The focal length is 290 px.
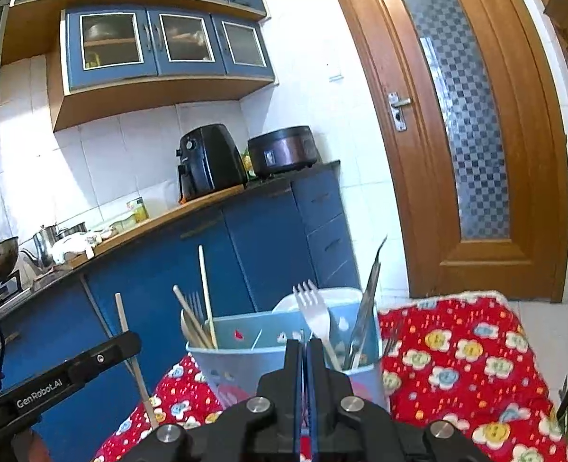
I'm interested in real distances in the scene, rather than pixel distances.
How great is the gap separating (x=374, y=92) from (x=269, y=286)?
97.9 centimetres

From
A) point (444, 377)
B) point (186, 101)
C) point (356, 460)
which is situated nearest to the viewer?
point (356, 460)

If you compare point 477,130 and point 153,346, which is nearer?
point 153,346

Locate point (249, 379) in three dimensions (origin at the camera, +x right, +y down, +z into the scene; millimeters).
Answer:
(-34, 139, 248)

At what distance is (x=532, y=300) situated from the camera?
39.66 inches

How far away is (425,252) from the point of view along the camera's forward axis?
1304 millimetres

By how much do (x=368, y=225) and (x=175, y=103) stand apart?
1.183 meters

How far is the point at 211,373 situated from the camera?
0.266 meters

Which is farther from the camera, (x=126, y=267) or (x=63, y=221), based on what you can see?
(x=63, y=221)

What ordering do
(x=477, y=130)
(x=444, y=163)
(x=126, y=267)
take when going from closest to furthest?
(x=126, y=267)
(x=477, y=130)
(x=444, y=163)

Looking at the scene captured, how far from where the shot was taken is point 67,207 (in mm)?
906

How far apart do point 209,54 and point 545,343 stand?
189.5 cm

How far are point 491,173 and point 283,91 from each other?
3.699ft

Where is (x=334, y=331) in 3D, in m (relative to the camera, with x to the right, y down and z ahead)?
(0.051, 0.101, 0.278)

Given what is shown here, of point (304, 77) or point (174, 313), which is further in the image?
point (304, 77)

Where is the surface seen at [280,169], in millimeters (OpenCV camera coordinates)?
(-19, -278, 1294)

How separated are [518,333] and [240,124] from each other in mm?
1697

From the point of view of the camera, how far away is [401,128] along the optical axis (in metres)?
1.181

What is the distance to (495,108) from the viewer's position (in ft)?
2.972

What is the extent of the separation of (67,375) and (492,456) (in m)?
0.329

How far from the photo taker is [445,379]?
276mm

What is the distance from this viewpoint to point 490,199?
1.048 m

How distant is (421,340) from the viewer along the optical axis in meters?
0.357
